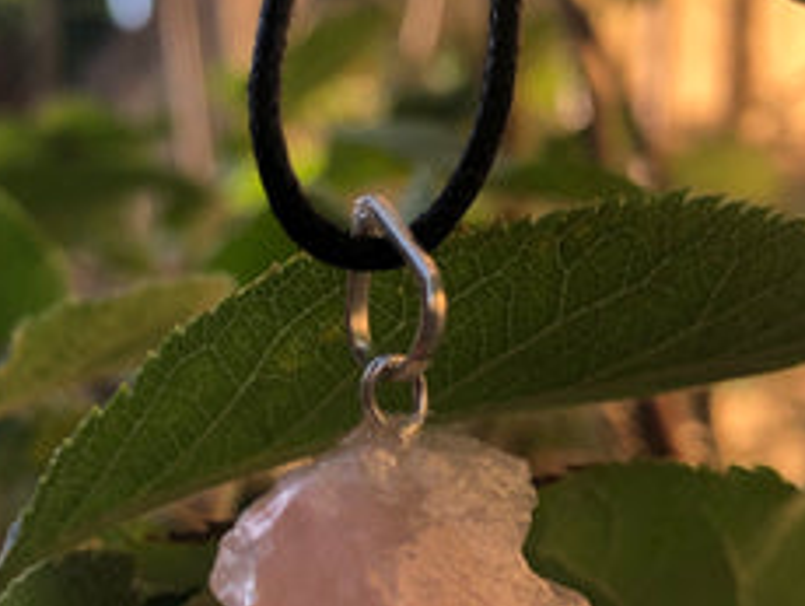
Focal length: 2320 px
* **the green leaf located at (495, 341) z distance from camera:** 12.1 cm
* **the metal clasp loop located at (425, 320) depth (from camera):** 11.6 cm
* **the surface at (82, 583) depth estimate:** 12.9 cm
